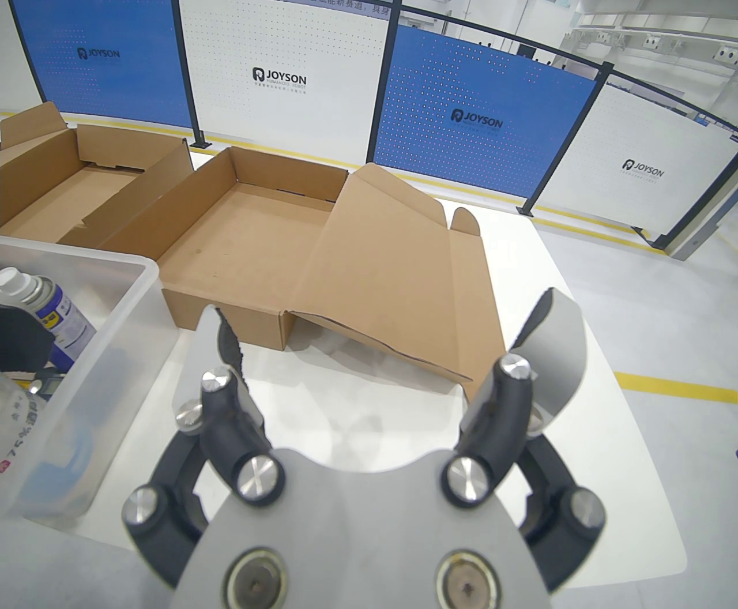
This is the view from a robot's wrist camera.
1. How far is the point at (432, 175) from me, looking through this camera in m? No need to be exact.
2.4 meters
2. How far is the point at (253, 279) from me, looking through this camera in m? No need to be exact.
0.4 meters
3. How far is the point at (388, 373) from me, looking through this camera in m? No need to be exact.
0.3 meters
4. How far is the point at (590, 146) from me, looking through this camera in m? No need to be exact.
2.0 meters
5. How far is the point at (514, 133) from me, looking through this camera in m? No need to be exact.
2.1 meters
6. How far is the point at (511, 197) from me, looking through this camera in m? No need to be exact.
2.5 meters
